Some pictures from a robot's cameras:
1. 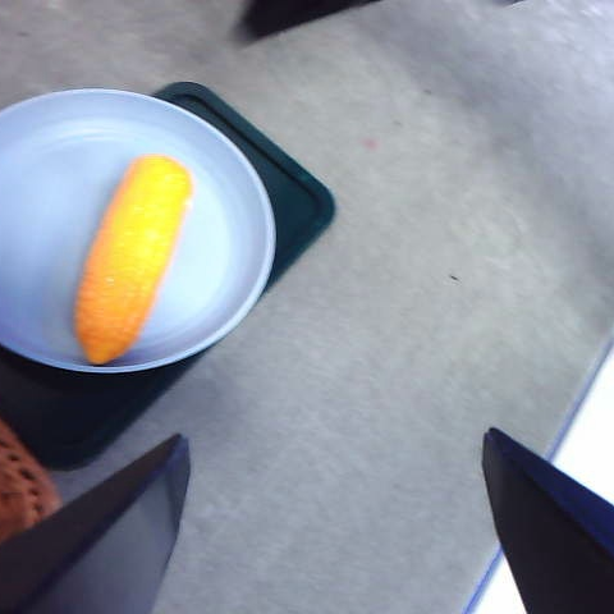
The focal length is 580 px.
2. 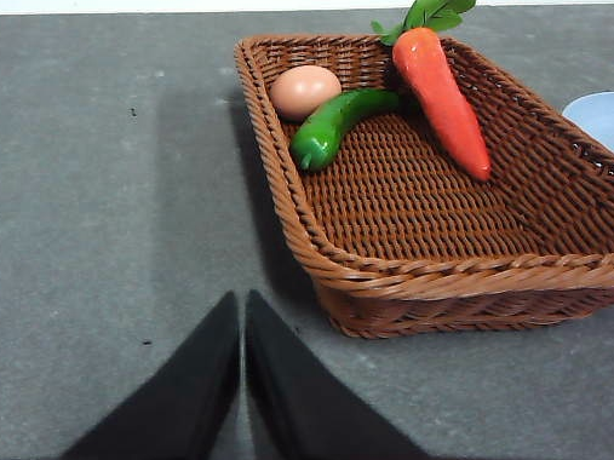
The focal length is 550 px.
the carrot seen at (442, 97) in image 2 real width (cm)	2.9
